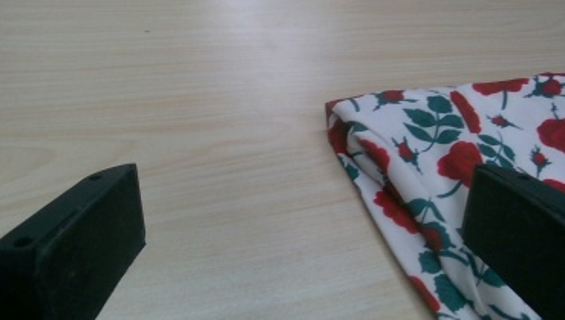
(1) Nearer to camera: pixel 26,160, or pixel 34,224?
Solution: Pixel 34,224
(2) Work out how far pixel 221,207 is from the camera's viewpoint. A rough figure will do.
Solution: 17 centimetres
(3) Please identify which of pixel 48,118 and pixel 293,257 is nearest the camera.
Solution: Pixel 293,257
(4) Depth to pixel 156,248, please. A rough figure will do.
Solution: 15 centimetres
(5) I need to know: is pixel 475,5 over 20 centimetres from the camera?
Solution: Yes
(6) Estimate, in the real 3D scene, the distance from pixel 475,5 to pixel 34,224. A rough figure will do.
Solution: 47 centimetres
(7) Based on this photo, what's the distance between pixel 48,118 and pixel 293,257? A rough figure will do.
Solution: 17 centimetres
